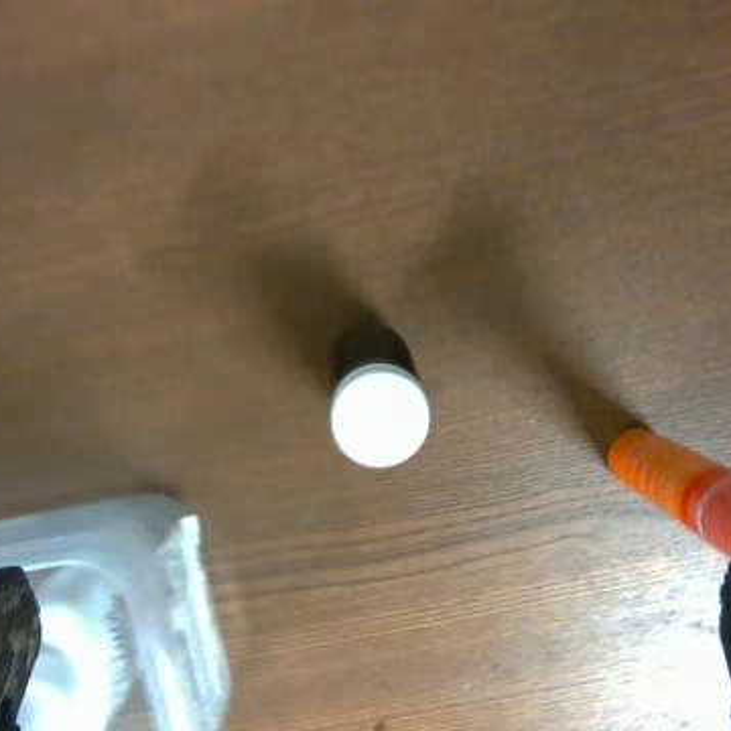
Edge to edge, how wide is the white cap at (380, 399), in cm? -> 2.9 centimetres
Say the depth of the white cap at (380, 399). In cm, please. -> 19.8 centimetres
